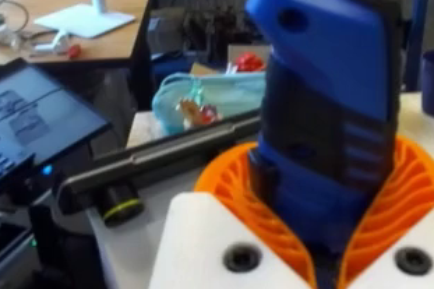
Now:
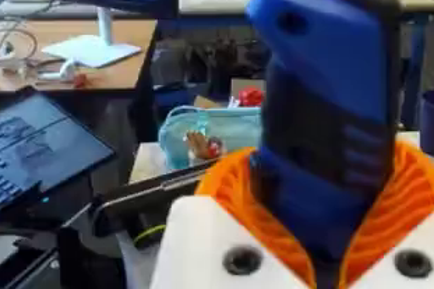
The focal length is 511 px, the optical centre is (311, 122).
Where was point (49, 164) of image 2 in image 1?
[43, 136]
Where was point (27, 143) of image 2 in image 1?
[20, 116]
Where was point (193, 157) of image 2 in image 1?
[188, 125]
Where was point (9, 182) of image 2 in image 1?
[2, 156]
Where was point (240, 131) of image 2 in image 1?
[236, 98]
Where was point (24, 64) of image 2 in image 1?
[17, 37]
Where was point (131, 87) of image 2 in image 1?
[127, 56]
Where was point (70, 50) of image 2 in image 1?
[62, 21]
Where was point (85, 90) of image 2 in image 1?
[79, 60]
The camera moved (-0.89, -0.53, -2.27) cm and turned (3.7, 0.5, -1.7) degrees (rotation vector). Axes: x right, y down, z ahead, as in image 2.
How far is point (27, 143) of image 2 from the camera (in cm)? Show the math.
Same point in image 1: (20, 116)
Lens distortion: small
With the camera's turn undone = (20, 116) rotated by (-3.7, -0.5, 1.7) degrees = (14, 140)
Parallax in x = 14 − 27 = -13 px
Pixels from centre = 14 − 311 = -297 px
Depth = (focal length × move right − pixels from centre × move ahead) ÷ parallax = (511 × (-0.89) − (-297) × (-2.27)) ÷ (-13) = (-454.79 − 674.19) ÷ (-13) = -1128.98 ÷ (-13) = 86.8 cm
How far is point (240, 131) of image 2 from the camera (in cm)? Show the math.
Same point in image 1: (236, 98)
Lens distortion: small
With the camera's turn undone = (236, 98) rotated by (-3.7, -0.5, 1.7) degrees = (232, 129)
Parallax in x = 232 − 240 = -8 px, too small to triangulate
Estimated depth ≈ 85.1 cm
